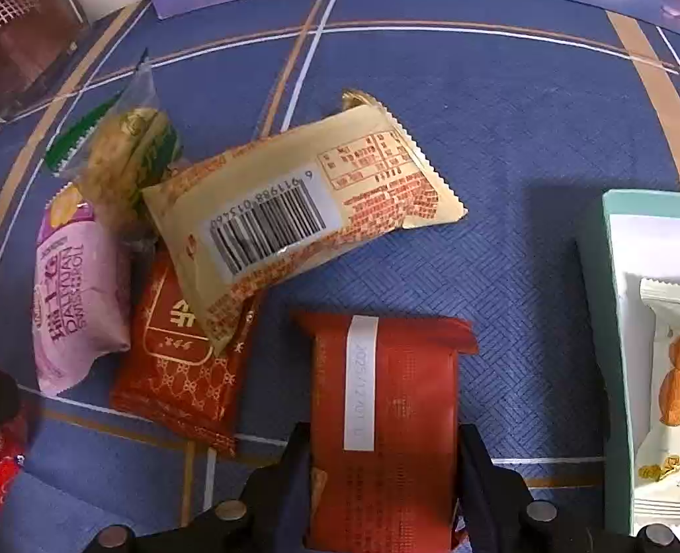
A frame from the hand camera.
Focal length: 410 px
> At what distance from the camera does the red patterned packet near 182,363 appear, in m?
Somewhere near 0.135 m.
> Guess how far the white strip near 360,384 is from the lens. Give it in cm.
About 10.7 cm from the camera.
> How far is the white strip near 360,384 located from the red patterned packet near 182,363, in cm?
~6.8 cm
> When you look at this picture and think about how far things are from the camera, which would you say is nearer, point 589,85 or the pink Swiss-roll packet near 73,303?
The pink Swiss-roll packet near 73,303, I think.
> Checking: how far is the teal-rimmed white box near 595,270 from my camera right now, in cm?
Approximately 11.8 cm.
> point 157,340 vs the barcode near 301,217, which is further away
Probably point 157,340.
